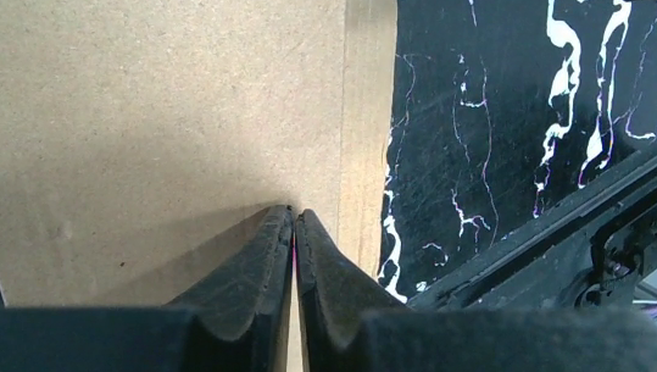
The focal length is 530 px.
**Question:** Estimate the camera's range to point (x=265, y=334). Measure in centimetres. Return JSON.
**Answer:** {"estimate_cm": 7.3}

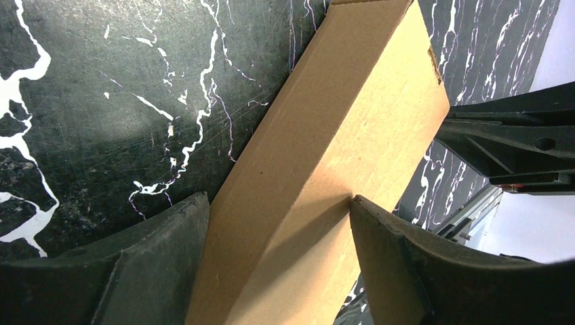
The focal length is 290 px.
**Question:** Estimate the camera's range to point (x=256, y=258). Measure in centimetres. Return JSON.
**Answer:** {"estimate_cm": 11.7}

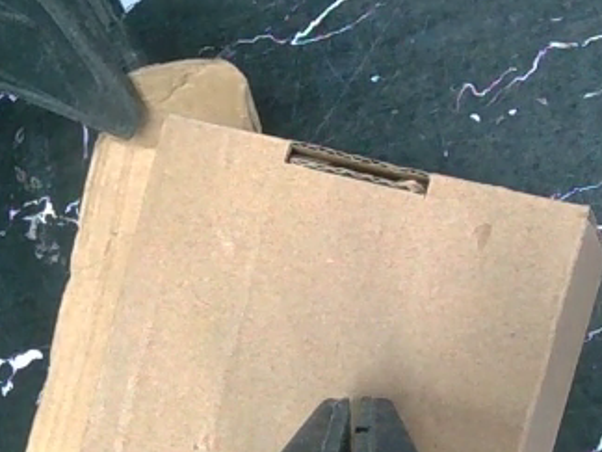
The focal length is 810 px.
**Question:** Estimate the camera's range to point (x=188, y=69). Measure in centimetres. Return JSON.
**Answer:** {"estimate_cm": 20.7}

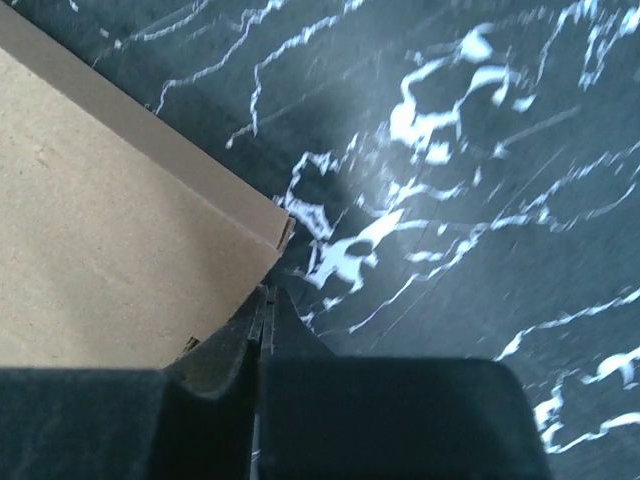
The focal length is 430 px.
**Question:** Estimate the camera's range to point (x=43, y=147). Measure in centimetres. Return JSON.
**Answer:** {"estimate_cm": 9.4}

